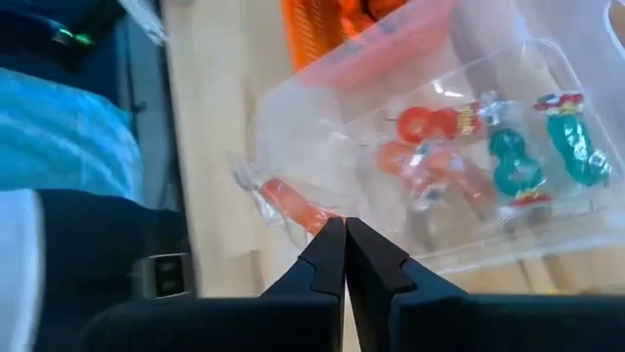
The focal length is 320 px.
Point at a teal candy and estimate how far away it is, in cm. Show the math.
Pixel: (518, 175)
Edges: (500, 130), (524, 191)
Apparent span = sqrt((524 - 500)^2 + (191 - 130)^2) = 66 px
Real span ≈ 4.1 cm
Depth = focal length * real span / apparent span = 320 * 4.1 / 66 = 19.9 cm
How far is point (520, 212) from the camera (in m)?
0.196
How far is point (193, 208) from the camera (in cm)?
36.2
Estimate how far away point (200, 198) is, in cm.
35.7
